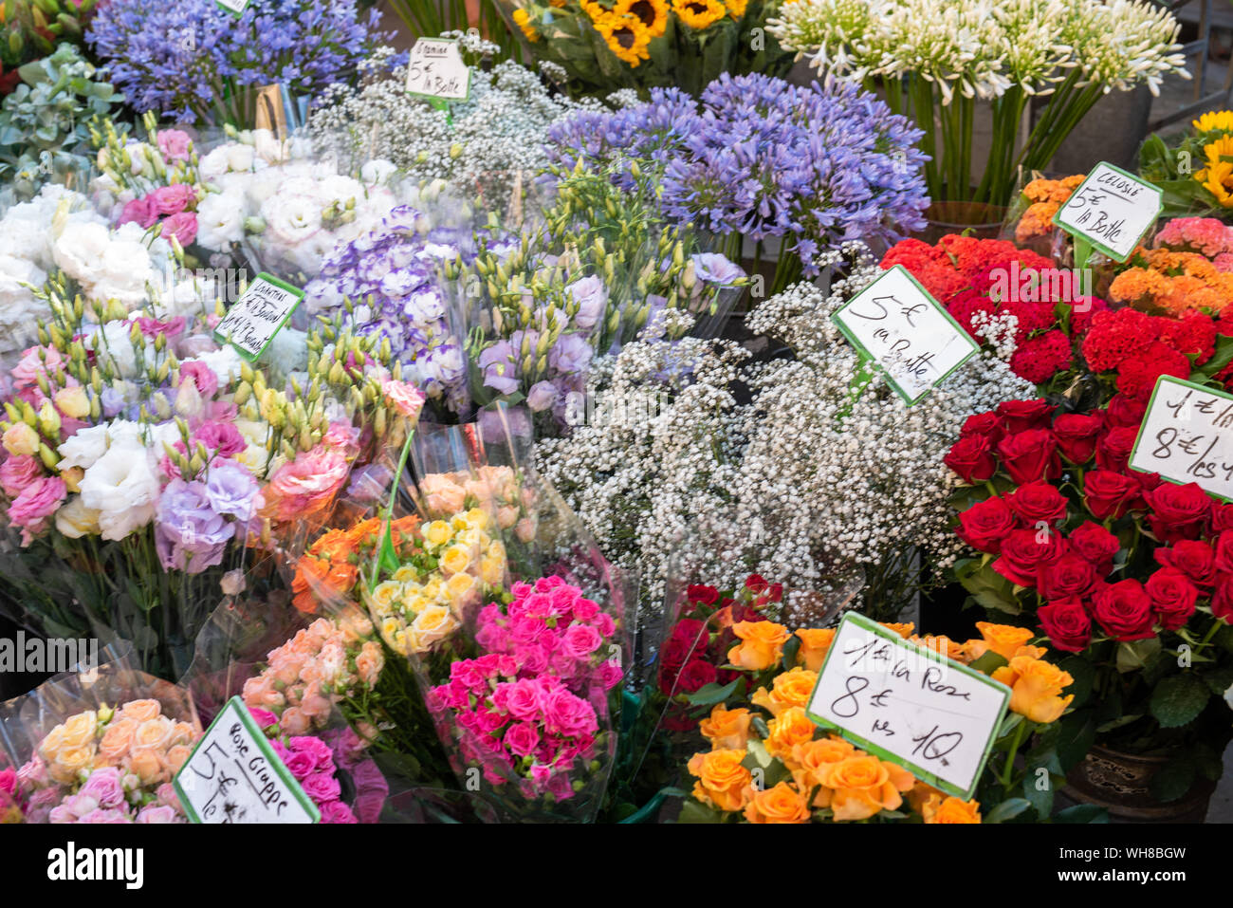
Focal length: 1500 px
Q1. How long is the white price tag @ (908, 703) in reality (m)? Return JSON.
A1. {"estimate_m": 0.17}

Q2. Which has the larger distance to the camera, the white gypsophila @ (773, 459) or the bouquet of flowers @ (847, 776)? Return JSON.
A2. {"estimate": "white gypsophila"}

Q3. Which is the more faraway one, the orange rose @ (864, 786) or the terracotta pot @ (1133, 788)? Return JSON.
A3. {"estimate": "terracotta pot"}

